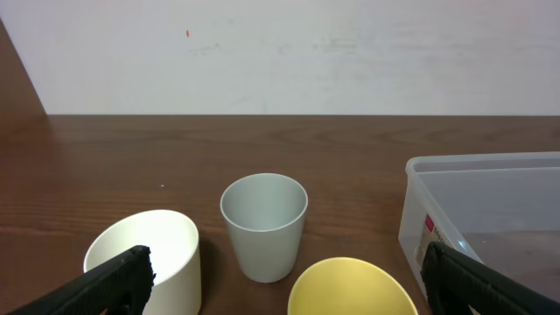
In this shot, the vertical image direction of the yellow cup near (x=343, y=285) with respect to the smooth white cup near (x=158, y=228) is down.
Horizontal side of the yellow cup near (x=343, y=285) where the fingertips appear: left
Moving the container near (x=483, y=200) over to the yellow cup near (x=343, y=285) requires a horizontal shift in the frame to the left.
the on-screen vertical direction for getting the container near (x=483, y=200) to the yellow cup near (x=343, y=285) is down
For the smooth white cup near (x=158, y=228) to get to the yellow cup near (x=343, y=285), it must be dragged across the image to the right.
